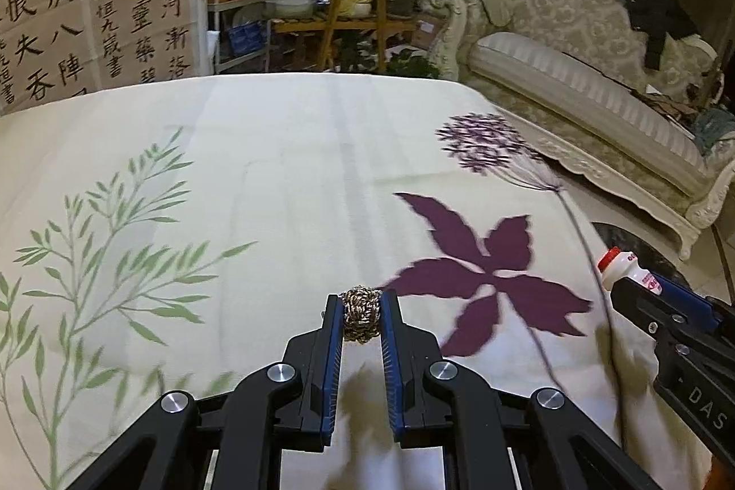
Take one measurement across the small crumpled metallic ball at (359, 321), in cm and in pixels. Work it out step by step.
Real span ≈ 2.2 cm
Opposite edges: (358, 342), (361, 285)
Span in pixels = sqrt((361 - 358)^2 + (342 - 285)^2) = 57 px
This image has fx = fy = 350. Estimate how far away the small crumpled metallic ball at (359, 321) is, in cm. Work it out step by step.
Depth = focal length * real span / span in pixels = 350 * 2.2 / 57 = 13.5 cm
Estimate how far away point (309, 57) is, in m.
1.231
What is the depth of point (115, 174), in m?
0.214
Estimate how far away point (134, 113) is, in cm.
27.5
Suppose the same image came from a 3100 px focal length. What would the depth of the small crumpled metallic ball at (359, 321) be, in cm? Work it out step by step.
Depth = focal length * real span / span in pixels = 3100 * 2.2 / 57 = 119.6 cm
